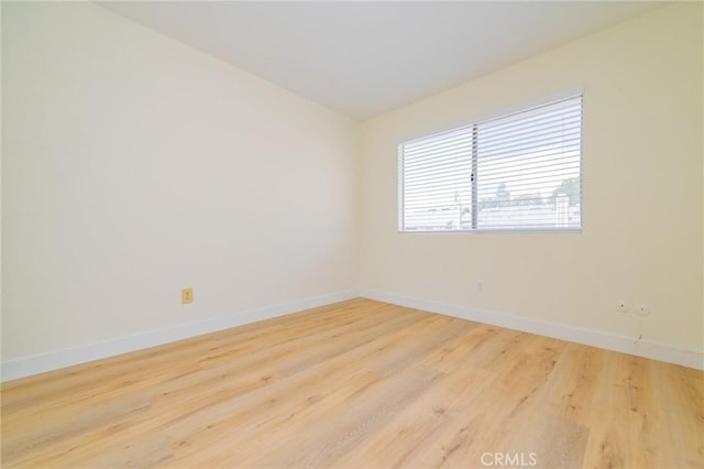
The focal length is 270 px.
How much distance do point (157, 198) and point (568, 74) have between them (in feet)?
10.8

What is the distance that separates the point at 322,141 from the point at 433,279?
2.03 meters

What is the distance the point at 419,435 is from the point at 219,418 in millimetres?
881

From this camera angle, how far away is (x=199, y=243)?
2266mm

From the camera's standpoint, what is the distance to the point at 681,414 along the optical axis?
4.09 ft

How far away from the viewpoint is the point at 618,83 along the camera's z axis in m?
1.93

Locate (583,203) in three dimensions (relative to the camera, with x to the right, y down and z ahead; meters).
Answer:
(1.76, -0.24, 2.07)

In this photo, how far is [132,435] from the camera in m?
1.13

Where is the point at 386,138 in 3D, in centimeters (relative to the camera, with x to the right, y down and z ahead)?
(44, -122, 345)

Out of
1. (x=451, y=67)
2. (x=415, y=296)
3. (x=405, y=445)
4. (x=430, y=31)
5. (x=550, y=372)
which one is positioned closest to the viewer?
(x=405, y=445)

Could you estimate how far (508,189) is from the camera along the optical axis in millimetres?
2463

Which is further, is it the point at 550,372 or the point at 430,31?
the point at 430,31

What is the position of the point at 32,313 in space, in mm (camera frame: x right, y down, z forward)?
(-1882, 463, 1607)

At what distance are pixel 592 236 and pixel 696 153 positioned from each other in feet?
2.32

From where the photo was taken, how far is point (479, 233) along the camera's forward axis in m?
2.64

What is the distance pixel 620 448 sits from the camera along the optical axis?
105 cm

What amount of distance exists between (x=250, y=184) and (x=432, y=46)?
1942 mm

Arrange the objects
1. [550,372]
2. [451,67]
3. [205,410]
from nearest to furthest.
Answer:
[205,410] → [550,372] → [451,67]

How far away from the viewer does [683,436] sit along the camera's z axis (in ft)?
3.66

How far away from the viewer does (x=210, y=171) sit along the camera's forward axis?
232cm

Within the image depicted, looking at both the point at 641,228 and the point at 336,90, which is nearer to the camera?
the point at 641,228

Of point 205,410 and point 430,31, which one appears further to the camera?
point 430,31

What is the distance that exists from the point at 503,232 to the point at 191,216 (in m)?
2.70
